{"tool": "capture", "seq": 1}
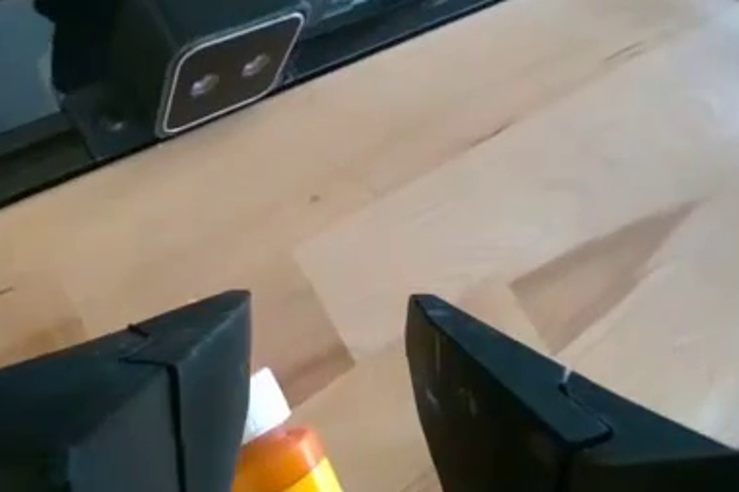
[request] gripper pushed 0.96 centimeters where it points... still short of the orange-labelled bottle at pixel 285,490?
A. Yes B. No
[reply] A.
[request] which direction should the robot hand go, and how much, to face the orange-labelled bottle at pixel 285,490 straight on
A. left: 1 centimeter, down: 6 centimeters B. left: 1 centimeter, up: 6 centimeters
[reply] A.
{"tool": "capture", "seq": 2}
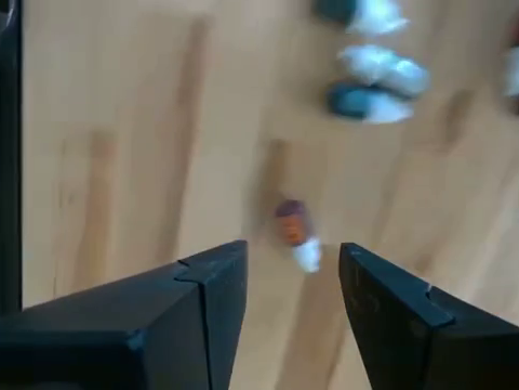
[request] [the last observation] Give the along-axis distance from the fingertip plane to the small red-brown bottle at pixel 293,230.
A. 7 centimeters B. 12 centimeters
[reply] B.
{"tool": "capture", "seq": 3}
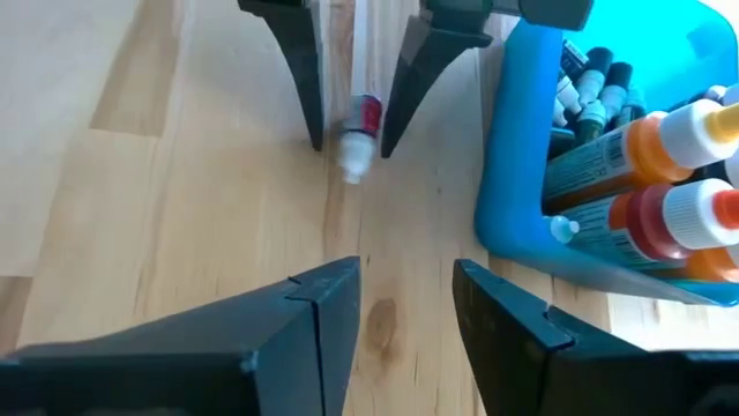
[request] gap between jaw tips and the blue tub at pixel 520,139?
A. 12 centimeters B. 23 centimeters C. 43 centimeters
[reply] A.
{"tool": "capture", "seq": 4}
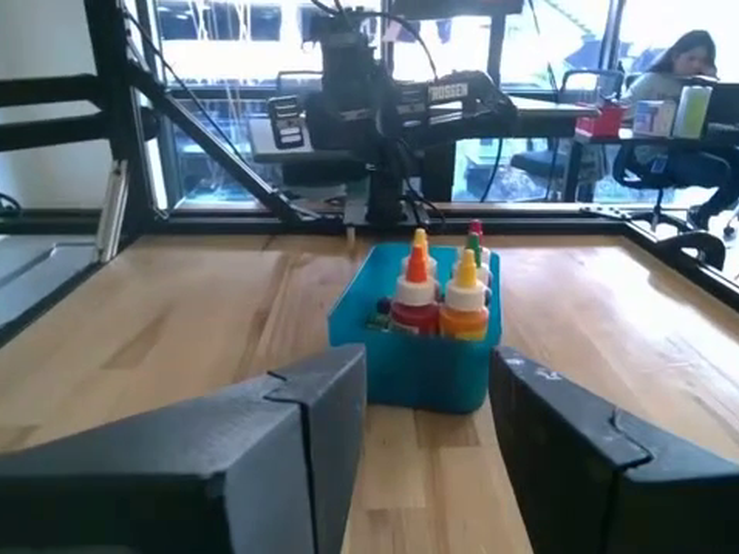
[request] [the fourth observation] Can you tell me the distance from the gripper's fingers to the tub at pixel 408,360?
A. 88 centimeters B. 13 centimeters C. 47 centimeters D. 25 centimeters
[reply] D.
